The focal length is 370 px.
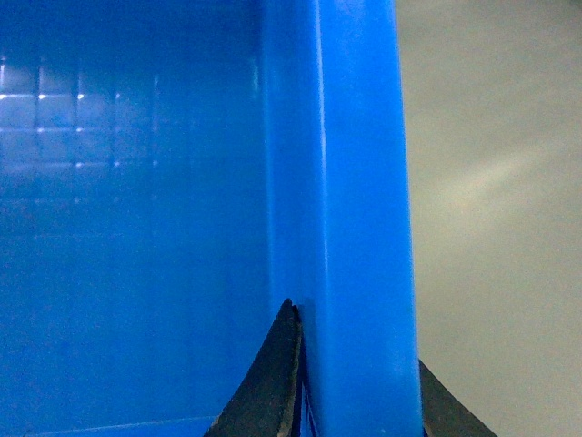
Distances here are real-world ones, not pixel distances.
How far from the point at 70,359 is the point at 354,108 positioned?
0.681 ft

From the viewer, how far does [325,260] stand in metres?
0.063

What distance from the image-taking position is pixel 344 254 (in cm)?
6.3

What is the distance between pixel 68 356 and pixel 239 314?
9.4 cm

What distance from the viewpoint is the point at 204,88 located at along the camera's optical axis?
8.64 inches

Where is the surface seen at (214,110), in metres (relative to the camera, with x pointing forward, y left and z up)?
(0.218, 0.050, 0.069)

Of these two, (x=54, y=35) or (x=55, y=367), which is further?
(x=54, y=35)

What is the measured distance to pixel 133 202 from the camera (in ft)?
0.684

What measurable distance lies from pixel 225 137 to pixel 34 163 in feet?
0.364

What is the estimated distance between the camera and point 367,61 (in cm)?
6.6

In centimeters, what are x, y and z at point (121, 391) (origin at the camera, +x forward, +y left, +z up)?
(19.5, 9.5, -9.0)

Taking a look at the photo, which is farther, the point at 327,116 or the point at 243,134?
the point at 243,134

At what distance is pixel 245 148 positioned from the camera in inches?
8.53

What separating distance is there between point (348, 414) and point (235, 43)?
0.733 ft

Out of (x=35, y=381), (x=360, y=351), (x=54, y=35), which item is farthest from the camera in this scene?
(x=54, y=35)

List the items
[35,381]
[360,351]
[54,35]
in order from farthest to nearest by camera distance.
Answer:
1. [54,35]
2. [35,381]
3. [360,351]

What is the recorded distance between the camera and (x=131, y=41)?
221mm

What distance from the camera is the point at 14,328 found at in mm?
196

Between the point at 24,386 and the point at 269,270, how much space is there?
143 mm

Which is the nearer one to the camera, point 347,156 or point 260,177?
point 347,156

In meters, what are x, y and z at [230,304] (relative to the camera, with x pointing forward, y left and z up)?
(0.206, 0.038, -0.045)

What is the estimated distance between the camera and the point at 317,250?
2.59 inches
